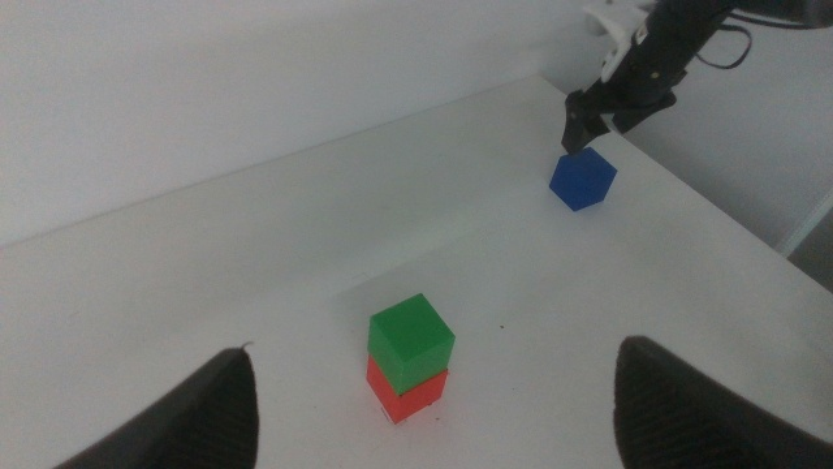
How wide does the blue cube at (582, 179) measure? roughly 7.1 cm
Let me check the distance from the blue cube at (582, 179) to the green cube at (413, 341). roughly 34.0 cm
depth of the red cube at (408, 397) roughly 48.6 cm
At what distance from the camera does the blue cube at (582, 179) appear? roughly 68.6 cm
